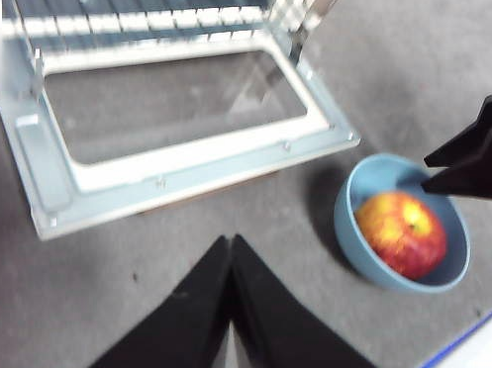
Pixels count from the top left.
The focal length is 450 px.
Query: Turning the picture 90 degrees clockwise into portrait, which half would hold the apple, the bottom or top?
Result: bottom
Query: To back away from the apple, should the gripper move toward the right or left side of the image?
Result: left
